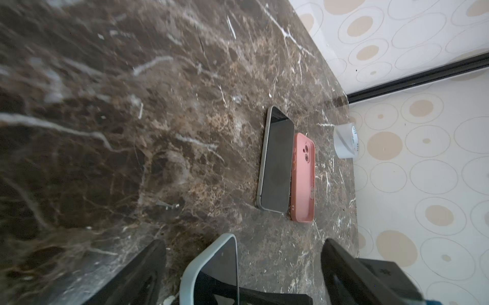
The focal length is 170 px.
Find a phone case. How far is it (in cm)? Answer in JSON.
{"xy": [303, 189], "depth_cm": 32.2}
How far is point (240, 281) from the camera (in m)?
0.194
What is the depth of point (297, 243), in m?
0.292
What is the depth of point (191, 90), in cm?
17.2
